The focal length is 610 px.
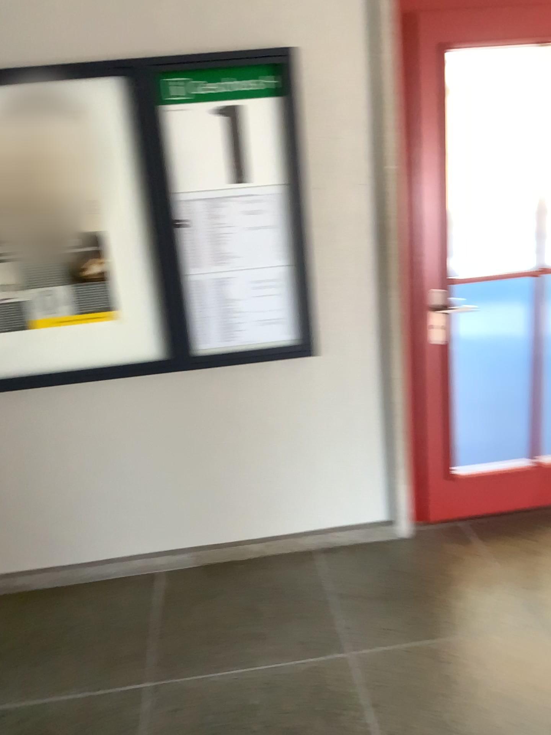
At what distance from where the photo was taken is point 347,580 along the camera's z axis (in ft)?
8.07

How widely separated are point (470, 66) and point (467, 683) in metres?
2.15

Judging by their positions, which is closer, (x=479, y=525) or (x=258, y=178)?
(x=258, y=178)

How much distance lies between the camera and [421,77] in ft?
7.48

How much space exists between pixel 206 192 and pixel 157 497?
1.27 m

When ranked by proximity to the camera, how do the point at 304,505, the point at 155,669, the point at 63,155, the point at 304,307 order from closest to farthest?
the point at 155,669, the point at 63,155, the point at 304,307, the point at 304,505

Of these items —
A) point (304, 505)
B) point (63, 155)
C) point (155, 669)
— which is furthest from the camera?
point (304, 505)

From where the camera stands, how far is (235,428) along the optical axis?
2.56 metres

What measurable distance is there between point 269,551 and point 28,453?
1.10 meters

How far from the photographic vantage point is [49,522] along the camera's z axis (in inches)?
102

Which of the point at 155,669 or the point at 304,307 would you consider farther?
the point at 304,307

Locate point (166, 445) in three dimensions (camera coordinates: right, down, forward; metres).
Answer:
(-0.45, 0.36, 2.56)

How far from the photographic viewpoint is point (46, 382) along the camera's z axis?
242 centimetres

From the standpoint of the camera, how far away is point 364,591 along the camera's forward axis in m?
2.38

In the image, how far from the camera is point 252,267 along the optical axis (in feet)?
7.86

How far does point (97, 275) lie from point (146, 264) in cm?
19

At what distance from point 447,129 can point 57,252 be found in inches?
60.9

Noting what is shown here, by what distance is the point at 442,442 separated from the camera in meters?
2.68

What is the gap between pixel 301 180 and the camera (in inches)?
91.7

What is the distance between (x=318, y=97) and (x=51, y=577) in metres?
2.21

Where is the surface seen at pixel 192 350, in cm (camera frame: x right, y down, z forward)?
(-33, -4, 246)

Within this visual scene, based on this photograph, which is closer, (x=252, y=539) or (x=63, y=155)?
(x=63, y=155)

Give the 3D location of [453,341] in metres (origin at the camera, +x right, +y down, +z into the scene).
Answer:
(0.76, -0.08, 2.59)
